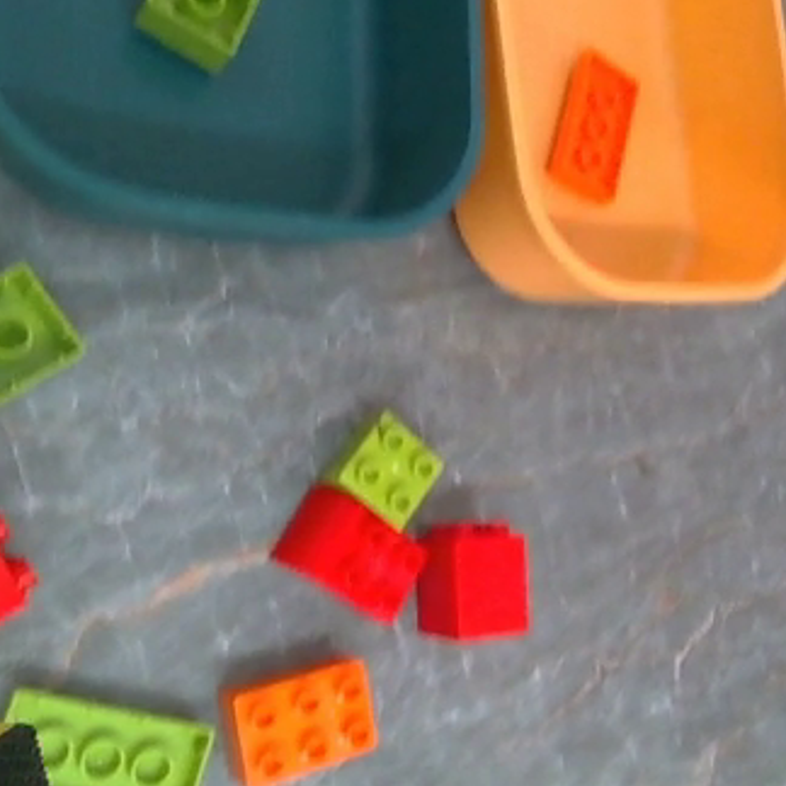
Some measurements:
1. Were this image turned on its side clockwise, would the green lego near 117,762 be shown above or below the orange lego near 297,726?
Above.
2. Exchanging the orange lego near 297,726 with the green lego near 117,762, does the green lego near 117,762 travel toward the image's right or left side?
Right.
